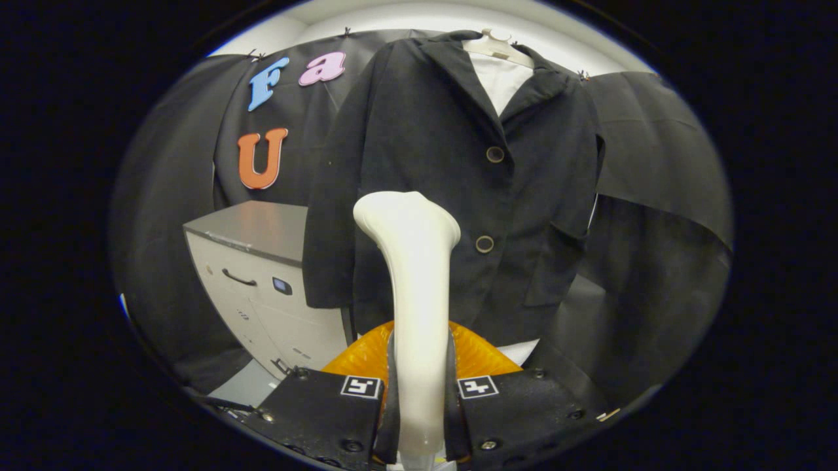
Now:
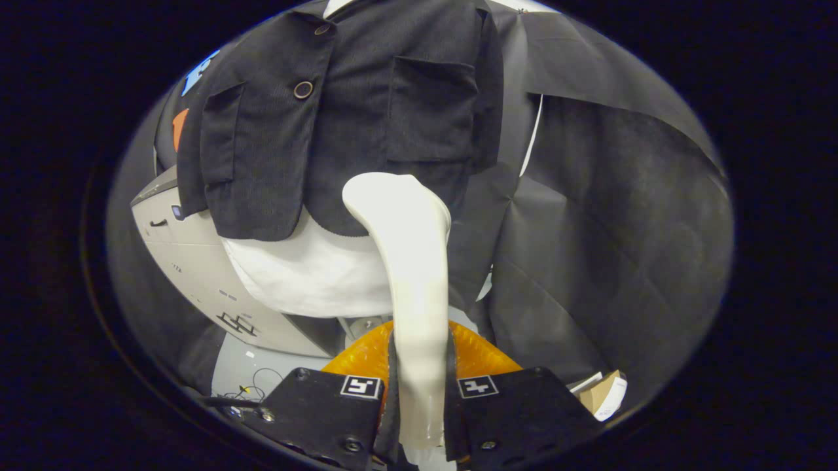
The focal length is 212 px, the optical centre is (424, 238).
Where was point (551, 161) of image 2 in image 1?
[597, 257]
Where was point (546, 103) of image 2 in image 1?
[600, 202]
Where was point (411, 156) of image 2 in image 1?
[539, 302]
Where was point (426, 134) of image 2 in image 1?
[551, 287]
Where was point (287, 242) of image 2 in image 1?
hidden
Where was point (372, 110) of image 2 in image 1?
[527, 270]
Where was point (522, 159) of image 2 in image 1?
hidden
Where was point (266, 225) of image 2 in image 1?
hidden
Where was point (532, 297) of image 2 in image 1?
[563, 371]
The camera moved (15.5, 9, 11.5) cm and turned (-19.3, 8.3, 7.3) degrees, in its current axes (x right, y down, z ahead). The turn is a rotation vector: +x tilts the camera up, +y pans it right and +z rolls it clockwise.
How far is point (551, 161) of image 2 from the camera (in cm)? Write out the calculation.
In image 1: (597, 257)
Lens distortion: too large to triangulate
Depth ≈ 61.8 cm
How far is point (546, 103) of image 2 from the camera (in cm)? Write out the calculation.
In image 1: (600, 202)
Lens distortion: too large to triangulate
Depth ≈ 52.9 cm
